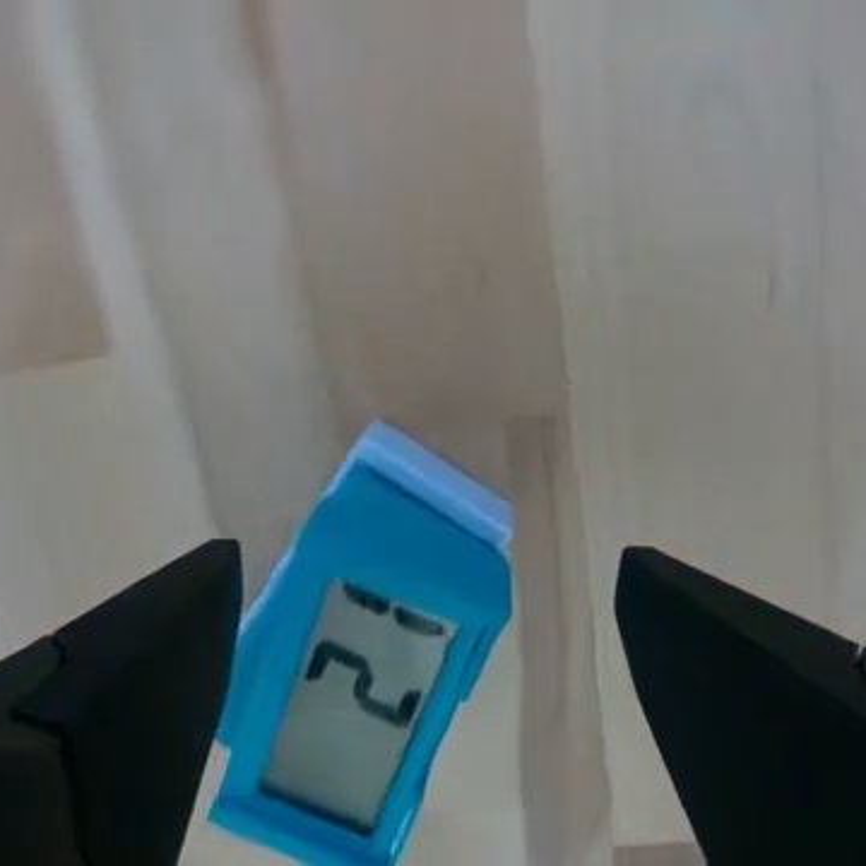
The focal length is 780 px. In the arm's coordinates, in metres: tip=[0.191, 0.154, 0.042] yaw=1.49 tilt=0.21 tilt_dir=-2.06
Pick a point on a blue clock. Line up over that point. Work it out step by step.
Blue clock: at (381, 612)
Going straight down, the gripper lands at: (441, 516)
Gap right in the image: about -0.008 m
Gap up in the image: about -0.012 m
Image right, in the arm's axes = (cos(yaw), sin(yaw)) = (cos(1.49), sin(1.49)) = (0.081, 0.997)
Image up, in the arm's axes = (-sin(yaw), cos(yaw)) = (-0.997, 0.081)
Move = gap right * image right + gap up * image up = -0.008 * (0.081, 0.997) + (-0.012) * (-0.997, 0.081) = (0.011, -0.009) m
Goal = tip + move = (0.191, 0.154) + (0.011, -0.009) = (0.202, 0.145) m
Distance to move = sqrt(0.011^2 + (-0.009)^2) = 0.014 m
Lined up to begin with (within 0.02 m)? 0.014 < 0.02, so yes
